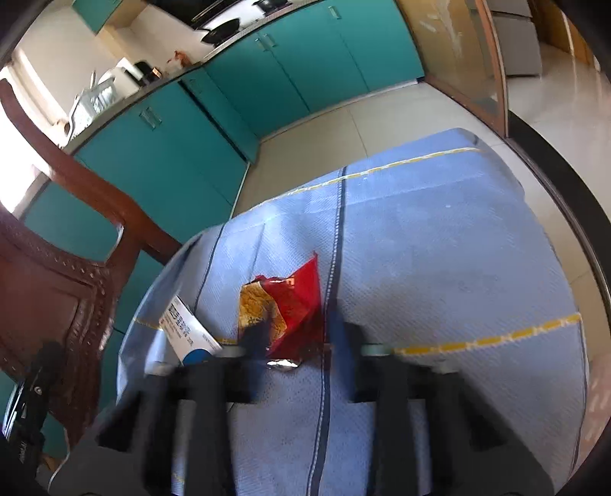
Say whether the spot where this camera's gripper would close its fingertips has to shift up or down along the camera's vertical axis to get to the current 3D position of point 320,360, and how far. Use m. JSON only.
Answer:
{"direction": "down", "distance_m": 0.031}

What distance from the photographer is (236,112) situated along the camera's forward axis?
52.09 inches

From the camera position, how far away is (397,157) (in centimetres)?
19.2

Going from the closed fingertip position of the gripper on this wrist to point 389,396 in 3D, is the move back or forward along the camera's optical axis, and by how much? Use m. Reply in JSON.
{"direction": "back", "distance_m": 0.072}

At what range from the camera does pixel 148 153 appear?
68.7 cm

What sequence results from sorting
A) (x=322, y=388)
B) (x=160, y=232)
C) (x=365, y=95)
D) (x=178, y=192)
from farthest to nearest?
(x=365, y=95)
(x=178, y=192)
(x=160, y=232)
(x=322, y=388)

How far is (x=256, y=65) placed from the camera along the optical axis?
3.597 ft

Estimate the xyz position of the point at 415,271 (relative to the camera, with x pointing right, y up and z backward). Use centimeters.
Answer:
(6.8, -1.5, -13.0)

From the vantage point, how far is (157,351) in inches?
8.63

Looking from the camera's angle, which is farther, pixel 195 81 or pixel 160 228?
pixel 195 81

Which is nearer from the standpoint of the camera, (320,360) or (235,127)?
(320,360)

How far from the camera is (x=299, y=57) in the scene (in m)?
1.059

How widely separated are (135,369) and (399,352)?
11.54 inches

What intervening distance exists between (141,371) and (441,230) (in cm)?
34.2

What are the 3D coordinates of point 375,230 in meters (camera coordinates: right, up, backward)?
(0.052, 0.012, -0.163)

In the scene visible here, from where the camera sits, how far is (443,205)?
14.2 centimetres

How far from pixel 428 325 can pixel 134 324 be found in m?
0.316

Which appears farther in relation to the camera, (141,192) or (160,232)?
(141,192)

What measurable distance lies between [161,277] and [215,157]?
95.6cm

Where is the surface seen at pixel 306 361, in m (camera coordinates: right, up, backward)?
(0.003, -0.070, -0.133)

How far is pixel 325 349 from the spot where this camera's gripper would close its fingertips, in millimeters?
28

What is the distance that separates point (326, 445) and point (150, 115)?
42.74 inches

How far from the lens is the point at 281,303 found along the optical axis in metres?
0.128

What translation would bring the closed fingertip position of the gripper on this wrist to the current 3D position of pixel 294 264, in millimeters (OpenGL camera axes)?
(-8, 23, -56)

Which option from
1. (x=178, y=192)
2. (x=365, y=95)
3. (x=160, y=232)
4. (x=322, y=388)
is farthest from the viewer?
(x=365, y=95)

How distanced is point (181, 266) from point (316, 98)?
1424mm

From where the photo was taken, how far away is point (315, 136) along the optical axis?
1.235 meters
